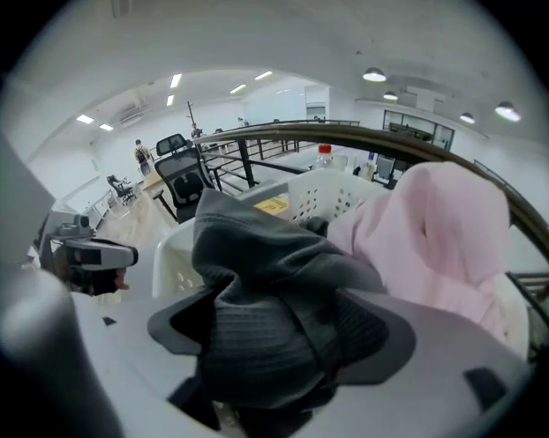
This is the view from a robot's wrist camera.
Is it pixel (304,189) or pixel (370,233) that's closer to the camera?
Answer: pixel (370,233)
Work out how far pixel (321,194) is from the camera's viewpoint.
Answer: 20.6 cm
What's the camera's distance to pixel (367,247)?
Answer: 11.3 cm
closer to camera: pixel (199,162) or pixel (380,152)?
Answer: pixel (380,152)
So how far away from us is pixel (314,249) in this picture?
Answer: 10.4 cm
